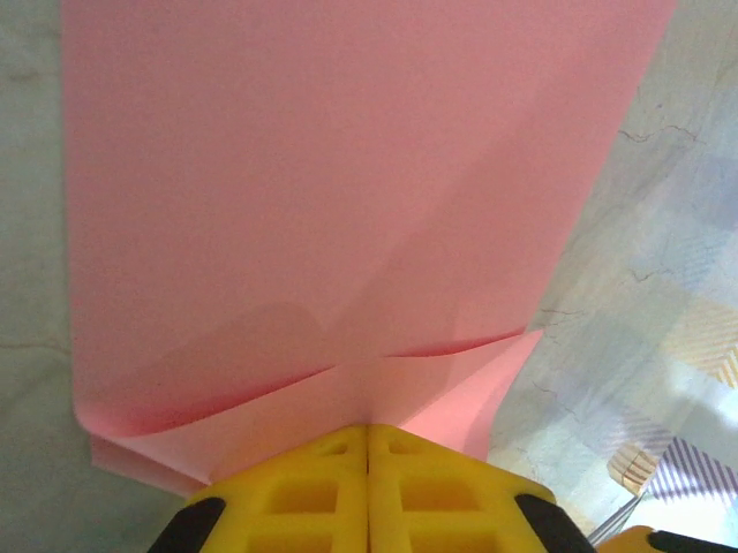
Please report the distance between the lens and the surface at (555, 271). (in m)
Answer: 0.117 meters
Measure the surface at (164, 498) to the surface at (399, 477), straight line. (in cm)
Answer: 3.6 centimeters
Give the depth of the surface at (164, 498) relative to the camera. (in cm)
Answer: 6.7 centimeters
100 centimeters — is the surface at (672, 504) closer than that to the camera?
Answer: yes
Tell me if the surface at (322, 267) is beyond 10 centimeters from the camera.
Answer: no
